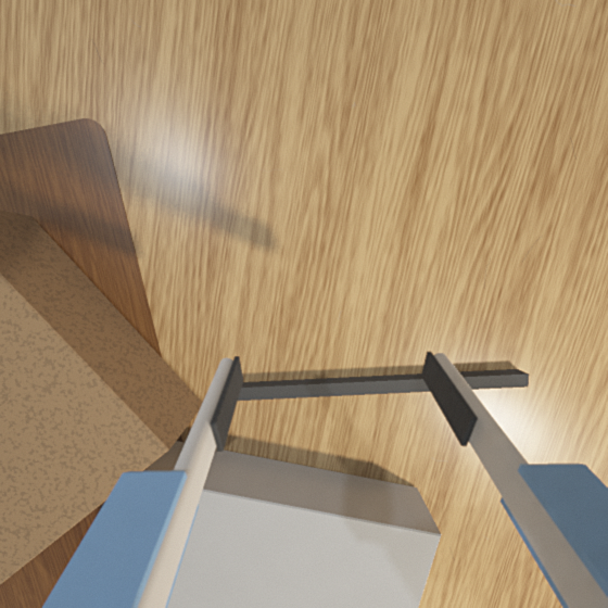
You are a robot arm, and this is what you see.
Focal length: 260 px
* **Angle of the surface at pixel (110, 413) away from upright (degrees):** 90°
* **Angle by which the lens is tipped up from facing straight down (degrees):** 7°
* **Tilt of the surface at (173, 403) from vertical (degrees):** 0°
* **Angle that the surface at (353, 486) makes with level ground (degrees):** 90°
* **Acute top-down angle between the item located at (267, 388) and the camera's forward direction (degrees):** 86°
